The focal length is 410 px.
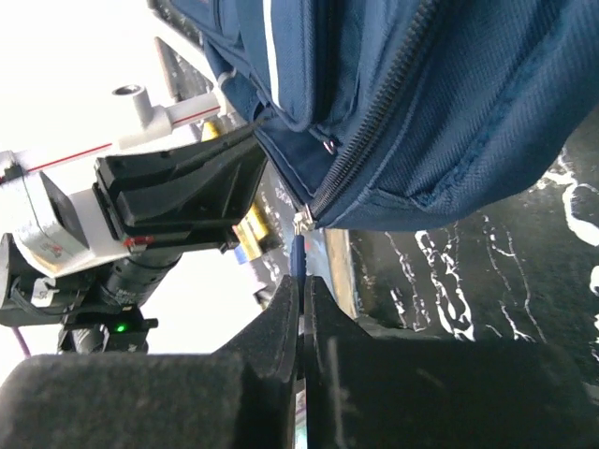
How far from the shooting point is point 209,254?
882 millimetres

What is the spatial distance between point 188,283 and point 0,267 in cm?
58.5

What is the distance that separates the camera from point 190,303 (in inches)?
33.95

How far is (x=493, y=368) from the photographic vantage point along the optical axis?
32mm

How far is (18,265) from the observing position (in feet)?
0.93

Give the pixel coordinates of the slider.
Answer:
(303, 221)

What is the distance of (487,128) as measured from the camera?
4.97 inches

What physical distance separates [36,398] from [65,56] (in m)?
0.93

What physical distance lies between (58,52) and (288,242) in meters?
0.59

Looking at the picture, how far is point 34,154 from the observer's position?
38.8cm

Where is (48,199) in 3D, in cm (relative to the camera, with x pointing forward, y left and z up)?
(23.0, 14.1, 1.4)

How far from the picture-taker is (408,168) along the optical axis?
5.64 inches

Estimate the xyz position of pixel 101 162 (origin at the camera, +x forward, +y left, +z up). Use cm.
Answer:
(28.2, 13.6, 4.3)

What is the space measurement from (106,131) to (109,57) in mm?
501

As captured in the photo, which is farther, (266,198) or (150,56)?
(150,56)

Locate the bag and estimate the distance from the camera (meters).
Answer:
[474, 94], 0.123 meters

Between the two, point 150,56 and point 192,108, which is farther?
point 150,56

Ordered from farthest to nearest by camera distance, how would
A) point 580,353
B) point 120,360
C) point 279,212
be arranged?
point 279,212
point 580,353
point 120,360

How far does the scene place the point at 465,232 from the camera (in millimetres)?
290
